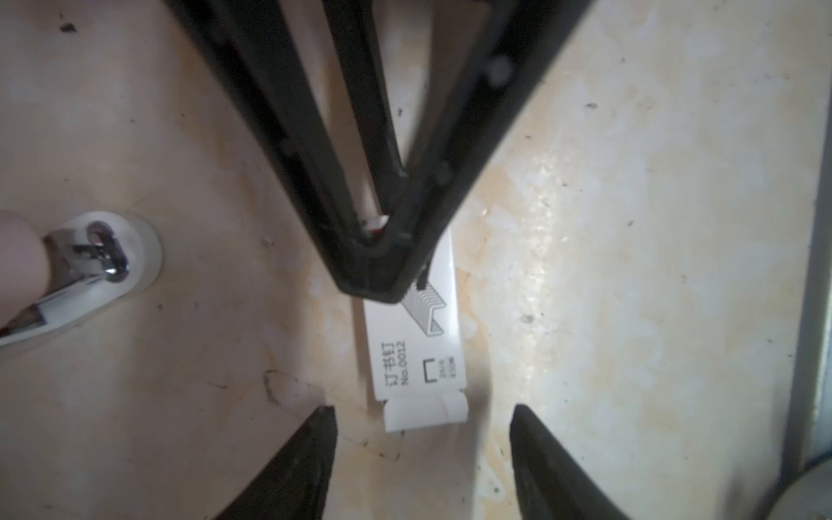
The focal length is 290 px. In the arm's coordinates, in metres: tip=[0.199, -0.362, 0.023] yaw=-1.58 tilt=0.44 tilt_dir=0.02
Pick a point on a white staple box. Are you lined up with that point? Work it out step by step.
White staple box: pixel (414, 351)
Spot straight below the gripper: (419, 422)
Offset right in the image ≈ -0.001 m
Offset up in the image ≈ 0.022 m
Image right, in the arm's axes = (cos(yaw), sin(yaw)) = (cos(-1.58), sin(-1.58)) = (-0.009, -1.000)
Image up, in the arm's axes = (-sin(yaw), cos(yaw)) = (1.000, -0.009)
Move = offset right * image right + offset up * image up = -0.001 * (-0.009, -1.000) + 0.022 * (1.000, -0.009) = (0.022, 0.001) m
Goal = tip + move = (0.199, -0.362) + (0.022, 0.001) = (0.221, -0.361) m
Length of the move = sqrt(0.022^2 + 0.001^2) = 0.022 m
Lined up (within 0.02 m)? 0.022 >= 0.02, so no
